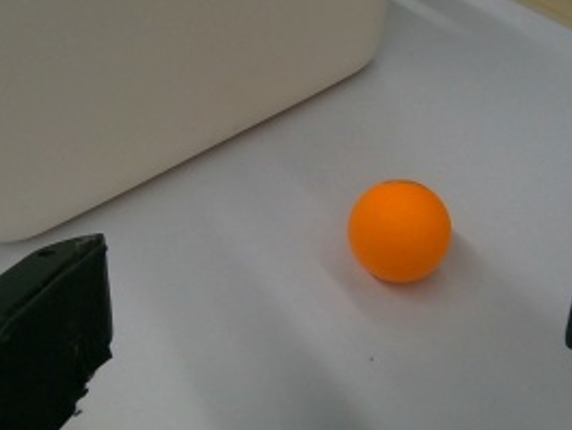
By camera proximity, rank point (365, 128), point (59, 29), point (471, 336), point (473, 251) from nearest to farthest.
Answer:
point (59, 29), point (471, 336), point (473, 251), point (365, 128)

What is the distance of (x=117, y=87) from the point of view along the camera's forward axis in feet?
0.604

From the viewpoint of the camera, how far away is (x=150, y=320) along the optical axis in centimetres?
19.2

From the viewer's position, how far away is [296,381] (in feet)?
0.570

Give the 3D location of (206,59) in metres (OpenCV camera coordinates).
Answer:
(-0.034, -0.066, 0.199)

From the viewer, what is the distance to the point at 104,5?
0.159 m

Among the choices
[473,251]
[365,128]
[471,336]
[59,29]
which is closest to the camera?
[59,29]

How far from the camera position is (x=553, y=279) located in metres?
0.191

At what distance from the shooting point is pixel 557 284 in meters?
0.189

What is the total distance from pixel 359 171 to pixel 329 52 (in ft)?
0.210

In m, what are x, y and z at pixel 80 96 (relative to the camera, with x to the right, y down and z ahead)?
(-0.078, -0.045, 0.178)

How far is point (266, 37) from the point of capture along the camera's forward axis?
209 mm

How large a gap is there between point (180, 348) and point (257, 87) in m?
0.126

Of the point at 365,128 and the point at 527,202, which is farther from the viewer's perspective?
the point at 365,128

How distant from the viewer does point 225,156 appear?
9.67 inches

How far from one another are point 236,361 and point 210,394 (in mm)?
15

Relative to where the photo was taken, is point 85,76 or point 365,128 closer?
point 85,76

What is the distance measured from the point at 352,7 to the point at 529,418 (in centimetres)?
19.2

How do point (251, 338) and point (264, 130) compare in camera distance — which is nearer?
point (251, 338)

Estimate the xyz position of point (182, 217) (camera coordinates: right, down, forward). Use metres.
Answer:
(-0.049, 0.001, 0.223)

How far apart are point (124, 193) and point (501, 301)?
18.0 centimetres

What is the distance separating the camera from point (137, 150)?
0.690 ft

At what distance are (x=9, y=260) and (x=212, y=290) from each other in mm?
97
